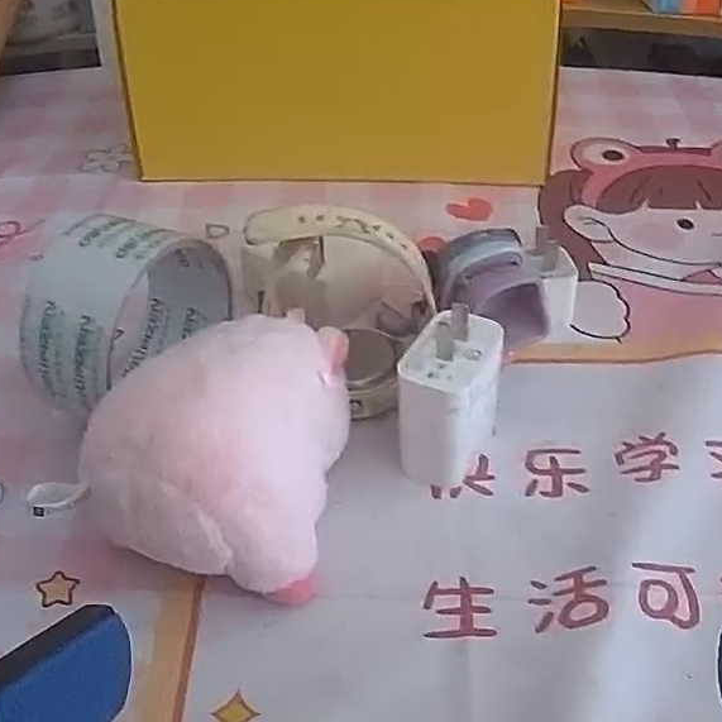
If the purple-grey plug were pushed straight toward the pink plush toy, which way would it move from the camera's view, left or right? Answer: left
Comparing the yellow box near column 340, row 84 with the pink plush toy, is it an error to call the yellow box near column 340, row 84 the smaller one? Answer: yes
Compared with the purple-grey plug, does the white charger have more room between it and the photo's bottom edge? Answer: no
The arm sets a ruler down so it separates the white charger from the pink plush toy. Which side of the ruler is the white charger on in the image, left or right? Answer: right
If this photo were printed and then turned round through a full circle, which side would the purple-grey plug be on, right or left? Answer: right
